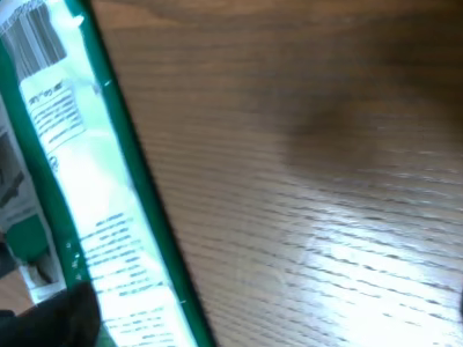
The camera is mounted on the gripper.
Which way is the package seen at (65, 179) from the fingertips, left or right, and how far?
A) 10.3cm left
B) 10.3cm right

A

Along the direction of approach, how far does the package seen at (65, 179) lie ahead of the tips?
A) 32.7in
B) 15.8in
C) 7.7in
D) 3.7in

D

